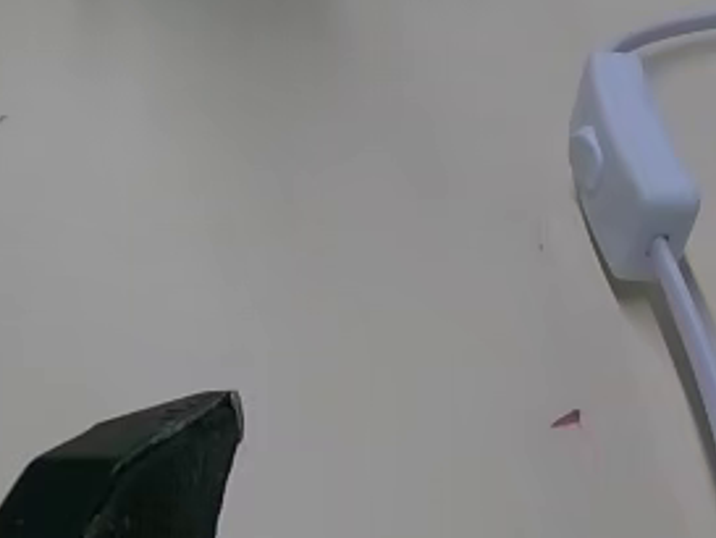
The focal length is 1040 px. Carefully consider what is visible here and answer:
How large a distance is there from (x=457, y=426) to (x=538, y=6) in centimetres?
14.5

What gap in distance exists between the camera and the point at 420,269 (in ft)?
0.743

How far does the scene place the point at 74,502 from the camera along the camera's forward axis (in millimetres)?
74

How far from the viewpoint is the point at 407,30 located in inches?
11.21

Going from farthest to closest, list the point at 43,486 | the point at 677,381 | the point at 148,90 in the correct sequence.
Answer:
the point at 148,90
the point at 677,381
the point at 43,486

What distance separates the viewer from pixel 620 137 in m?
0.215

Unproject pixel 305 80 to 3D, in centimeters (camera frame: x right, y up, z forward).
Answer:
(-1.3, 4.8, 26.9)

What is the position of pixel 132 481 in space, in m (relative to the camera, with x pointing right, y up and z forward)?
(-0.016, -0.016, 0.078)

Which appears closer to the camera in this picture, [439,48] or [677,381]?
[677,381]

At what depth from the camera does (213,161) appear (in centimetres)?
24.9

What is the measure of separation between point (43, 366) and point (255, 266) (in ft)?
0.154

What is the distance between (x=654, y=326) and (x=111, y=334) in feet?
0.367

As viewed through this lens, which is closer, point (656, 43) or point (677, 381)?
point (677, 381)

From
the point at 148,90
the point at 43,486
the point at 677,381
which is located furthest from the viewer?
the point at 148,90

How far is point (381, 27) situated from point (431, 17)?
0.015m

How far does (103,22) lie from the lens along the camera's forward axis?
0.284m

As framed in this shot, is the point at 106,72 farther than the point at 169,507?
Yes

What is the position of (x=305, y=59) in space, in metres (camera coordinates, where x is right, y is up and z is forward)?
(-0.013, 0.054, 0.276)

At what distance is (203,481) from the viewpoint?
3.71 inches

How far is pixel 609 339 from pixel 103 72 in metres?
0.144

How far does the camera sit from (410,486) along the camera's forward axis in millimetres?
191

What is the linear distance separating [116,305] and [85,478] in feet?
0.479

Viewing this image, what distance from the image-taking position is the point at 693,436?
197 mm
